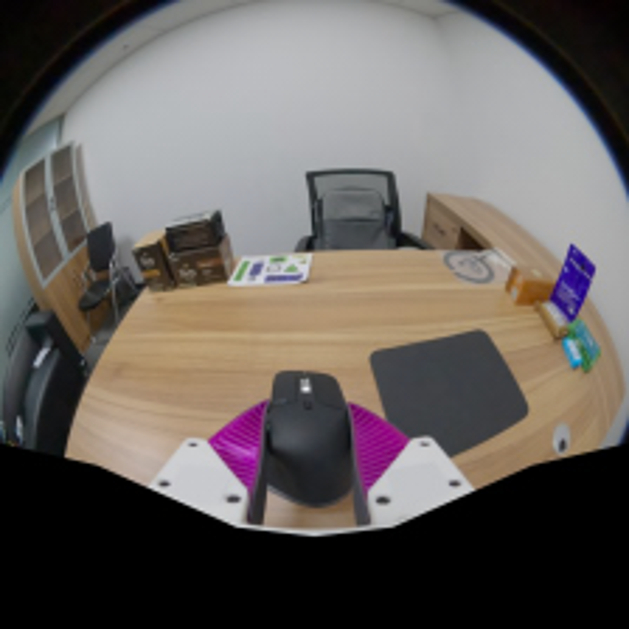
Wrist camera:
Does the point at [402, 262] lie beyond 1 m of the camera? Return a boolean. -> False
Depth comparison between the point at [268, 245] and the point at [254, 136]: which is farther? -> Of the pair the point at [268, 245] and the point at [254, 136], the one farther out is the point at [268, 245].
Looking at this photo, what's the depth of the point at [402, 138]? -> The point at [402, 138] lies at roughly 1.27 m from the camera.
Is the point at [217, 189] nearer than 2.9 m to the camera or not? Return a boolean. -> True
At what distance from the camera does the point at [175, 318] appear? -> The camera is separated from the point at [175, 318] by 0.50 m.
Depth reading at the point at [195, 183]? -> Looking through the camera, the point at [195, 183] is about 1.48 m away.
